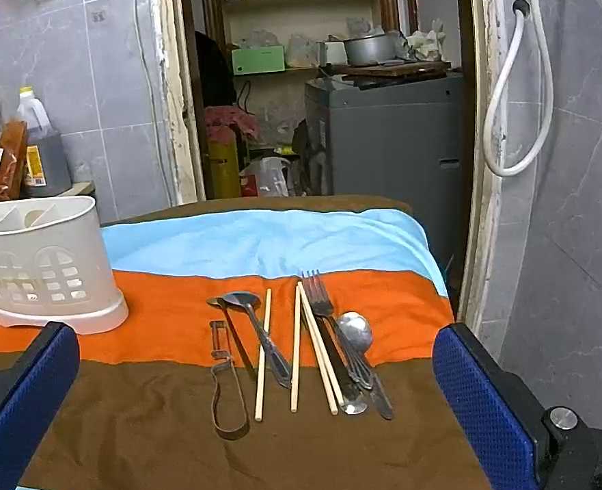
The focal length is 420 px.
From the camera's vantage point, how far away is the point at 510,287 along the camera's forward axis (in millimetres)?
1050

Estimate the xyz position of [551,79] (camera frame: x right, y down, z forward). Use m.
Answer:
(0.517, -0.313, 0.693)

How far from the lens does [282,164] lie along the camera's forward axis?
1.919m

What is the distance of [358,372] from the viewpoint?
0.328 m

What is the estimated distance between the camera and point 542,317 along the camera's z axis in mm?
913

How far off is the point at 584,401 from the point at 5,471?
3.215 feet

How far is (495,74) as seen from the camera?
82.8cm

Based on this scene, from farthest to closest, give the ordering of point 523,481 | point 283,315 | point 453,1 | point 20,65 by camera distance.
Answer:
1. point 453,1
2. point 20,65
3. point 283,315
4. point 523,481

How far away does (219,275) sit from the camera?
1.612ft

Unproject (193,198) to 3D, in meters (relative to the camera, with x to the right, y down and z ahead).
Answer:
(-0.250, -0.106, 0.950)

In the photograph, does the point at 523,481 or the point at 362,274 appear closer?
the point at 523,481

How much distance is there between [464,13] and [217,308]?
0.899 m

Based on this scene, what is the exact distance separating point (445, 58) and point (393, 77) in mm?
333

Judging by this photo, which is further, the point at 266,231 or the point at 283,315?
the point at 266,231

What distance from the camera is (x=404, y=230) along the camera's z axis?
571 millimetres

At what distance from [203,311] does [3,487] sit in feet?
1.219

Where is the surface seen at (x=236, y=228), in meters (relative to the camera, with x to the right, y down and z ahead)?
(-0.089, -0.023, 0.576)

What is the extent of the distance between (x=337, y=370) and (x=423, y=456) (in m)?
0.108

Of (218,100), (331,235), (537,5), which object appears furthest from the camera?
(218,100)

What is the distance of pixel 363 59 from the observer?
142.9 centimetres

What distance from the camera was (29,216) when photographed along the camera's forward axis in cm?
39.4

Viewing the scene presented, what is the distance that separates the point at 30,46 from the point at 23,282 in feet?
2.383

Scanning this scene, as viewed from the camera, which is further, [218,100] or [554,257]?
[218,100]
